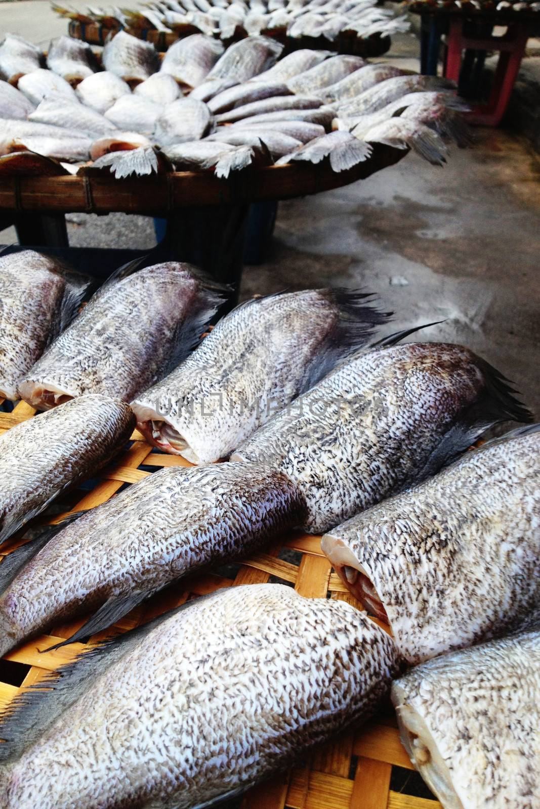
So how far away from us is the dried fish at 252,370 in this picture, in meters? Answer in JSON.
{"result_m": 0.428}
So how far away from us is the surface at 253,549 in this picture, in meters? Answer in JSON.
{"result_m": 0.356}
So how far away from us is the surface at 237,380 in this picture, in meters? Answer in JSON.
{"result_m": 0.425}
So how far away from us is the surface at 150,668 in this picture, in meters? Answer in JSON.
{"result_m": 0.295}
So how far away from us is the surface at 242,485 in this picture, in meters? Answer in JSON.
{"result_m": 0.357}
